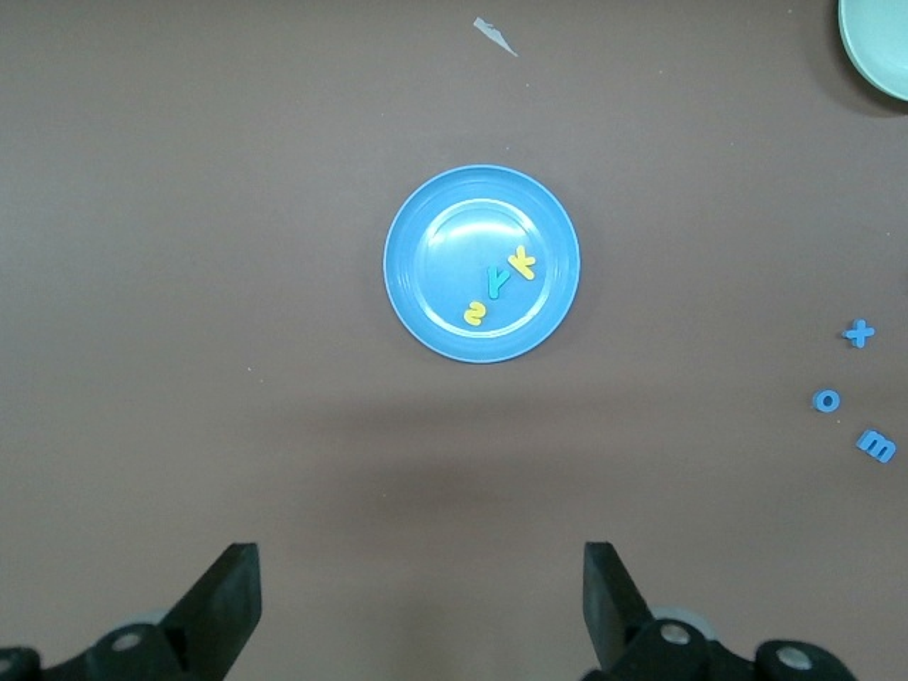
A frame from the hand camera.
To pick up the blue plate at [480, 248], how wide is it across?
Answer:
Close to 19.5 cm.
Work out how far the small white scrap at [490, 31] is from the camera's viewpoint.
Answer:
It's 54.6 cm away.
